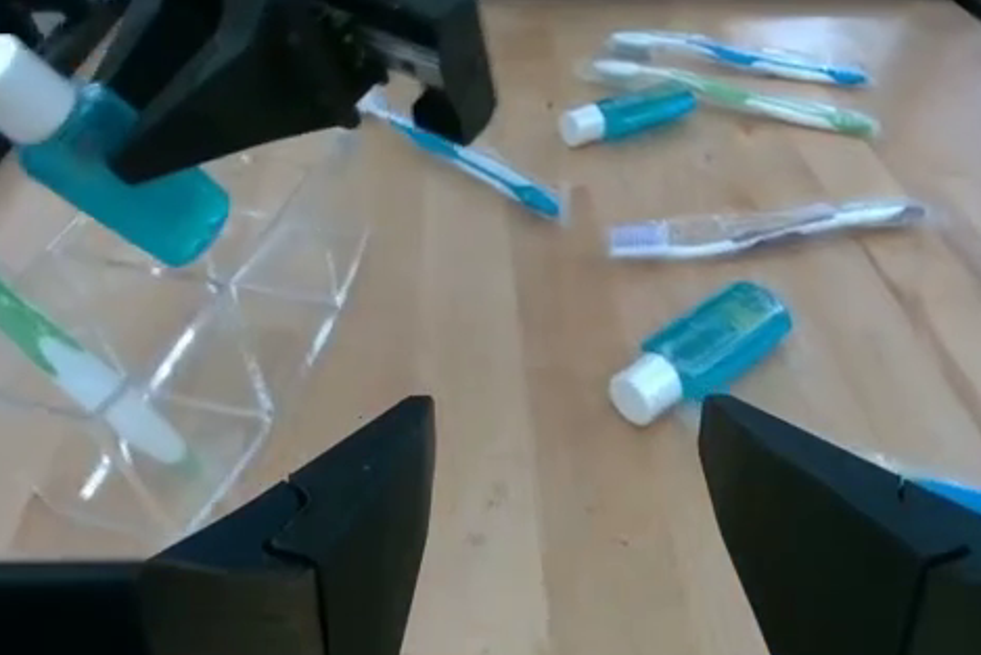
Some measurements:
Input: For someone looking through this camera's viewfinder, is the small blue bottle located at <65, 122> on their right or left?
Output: Left
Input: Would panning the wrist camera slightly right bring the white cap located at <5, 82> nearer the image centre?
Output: No
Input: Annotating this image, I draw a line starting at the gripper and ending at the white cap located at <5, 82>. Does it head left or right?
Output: Left
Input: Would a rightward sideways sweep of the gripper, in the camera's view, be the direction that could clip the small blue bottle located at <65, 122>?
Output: No
